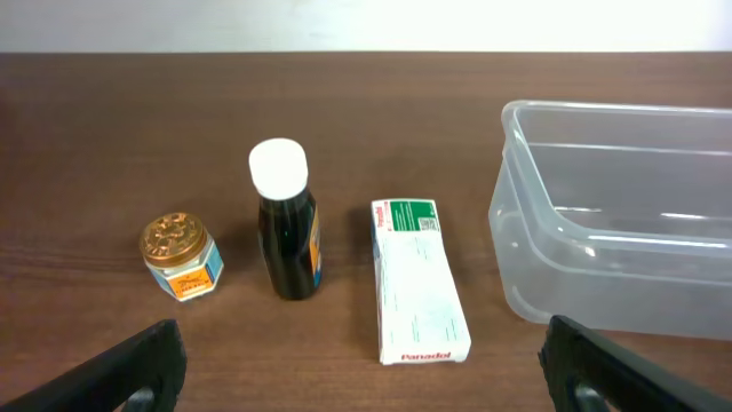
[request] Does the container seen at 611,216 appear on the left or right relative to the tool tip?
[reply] right
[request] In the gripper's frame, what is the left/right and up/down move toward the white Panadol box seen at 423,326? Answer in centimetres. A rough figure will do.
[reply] 3 cm to the right; 9 cm down
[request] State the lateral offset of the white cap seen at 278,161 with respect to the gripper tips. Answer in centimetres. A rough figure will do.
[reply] 5 cm to the left
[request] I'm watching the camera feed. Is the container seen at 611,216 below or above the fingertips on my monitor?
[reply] above
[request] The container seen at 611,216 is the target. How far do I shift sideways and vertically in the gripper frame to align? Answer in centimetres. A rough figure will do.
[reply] 21 cm to the right; 8 cm down
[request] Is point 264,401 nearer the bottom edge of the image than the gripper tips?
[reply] yes
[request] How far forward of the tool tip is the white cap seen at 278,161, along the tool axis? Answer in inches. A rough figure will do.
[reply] approximately 5 in
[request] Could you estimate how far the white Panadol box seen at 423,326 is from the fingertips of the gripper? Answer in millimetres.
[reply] approximately 134 mm
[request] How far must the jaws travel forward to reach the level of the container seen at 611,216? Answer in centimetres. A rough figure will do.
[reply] approximately 22 cm
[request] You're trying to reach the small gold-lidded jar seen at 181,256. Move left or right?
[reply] left
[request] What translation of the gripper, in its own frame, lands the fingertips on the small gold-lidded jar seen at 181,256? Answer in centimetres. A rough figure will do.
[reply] 12 cm to the left; 6 cm down; 12 cm forward
